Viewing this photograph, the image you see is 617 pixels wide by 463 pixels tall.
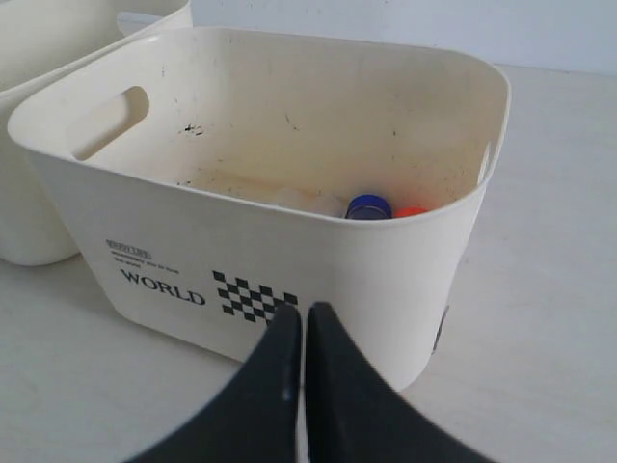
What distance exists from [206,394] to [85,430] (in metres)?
0.07

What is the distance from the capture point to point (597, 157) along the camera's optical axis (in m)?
0.44

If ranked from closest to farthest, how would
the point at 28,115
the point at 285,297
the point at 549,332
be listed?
the point at 285,297 → the point at 28,115 → the point at 549,332

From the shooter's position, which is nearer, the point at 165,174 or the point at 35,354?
the point at 35,354

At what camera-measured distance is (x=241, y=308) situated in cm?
24.8

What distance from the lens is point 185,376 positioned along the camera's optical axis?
286mm

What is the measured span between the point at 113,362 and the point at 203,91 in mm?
203

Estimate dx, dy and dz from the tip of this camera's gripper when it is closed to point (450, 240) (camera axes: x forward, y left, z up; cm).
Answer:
(7.6, -6.0, 2.0)

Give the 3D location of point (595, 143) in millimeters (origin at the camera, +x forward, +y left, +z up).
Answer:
(456, -274, 65)

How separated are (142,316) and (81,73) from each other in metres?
0.15

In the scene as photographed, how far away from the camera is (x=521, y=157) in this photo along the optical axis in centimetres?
44.4

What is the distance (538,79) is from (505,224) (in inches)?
11.05

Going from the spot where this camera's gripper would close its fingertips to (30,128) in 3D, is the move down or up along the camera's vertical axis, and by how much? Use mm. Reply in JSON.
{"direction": "up", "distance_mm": 76}

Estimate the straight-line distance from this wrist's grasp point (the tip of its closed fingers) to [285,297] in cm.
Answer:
10.6

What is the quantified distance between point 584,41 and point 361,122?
0.38 m

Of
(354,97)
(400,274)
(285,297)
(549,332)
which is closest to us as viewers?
(400,274)

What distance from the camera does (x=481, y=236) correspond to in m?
0.36

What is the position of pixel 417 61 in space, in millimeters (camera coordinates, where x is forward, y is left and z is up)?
(299, -70, 94)

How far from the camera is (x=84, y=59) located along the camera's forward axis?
309 mm

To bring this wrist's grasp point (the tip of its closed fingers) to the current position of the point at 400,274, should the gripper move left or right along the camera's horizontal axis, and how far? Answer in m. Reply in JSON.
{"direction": "right", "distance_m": 0.039}

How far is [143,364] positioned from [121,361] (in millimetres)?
14

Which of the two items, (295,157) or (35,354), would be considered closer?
(35,354)

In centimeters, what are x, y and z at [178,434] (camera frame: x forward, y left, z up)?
(6.4, 1.7, -3.0)

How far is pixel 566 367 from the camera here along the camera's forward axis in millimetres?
278

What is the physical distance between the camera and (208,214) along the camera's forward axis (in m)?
0.20

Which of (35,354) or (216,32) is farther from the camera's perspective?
(216,32)

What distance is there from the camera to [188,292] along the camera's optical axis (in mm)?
257
